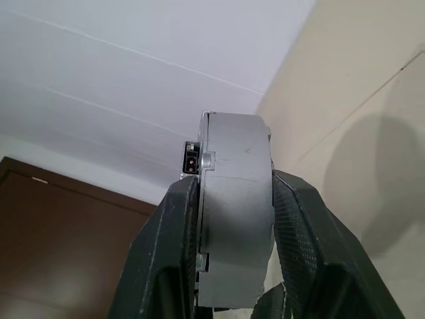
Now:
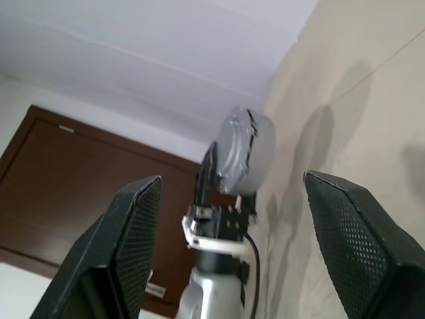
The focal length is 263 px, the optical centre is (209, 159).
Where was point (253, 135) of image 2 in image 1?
moved
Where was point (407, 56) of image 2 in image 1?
[347, 125]
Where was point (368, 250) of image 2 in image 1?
on the gripper
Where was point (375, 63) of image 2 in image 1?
[325, 127]
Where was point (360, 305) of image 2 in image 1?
on the gripper
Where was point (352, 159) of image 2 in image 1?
hidden
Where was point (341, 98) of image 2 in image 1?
[302, 155]
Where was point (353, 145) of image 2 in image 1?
hidden
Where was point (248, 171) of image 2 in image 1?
moved
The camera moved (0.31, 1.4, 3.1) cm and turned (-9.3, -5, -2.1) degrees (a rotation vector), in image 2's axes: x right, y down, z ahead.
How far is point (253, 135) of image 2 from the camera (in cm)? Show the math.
Same point in image 1: it moved, so can't triangulate
Estimated depth ≈ 24.3 cm
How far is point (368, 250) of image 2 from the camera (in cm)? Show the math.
Same point in image 1: it moves with the camera, so can't triangulate
Estimated depth ≈ 6.3 cm
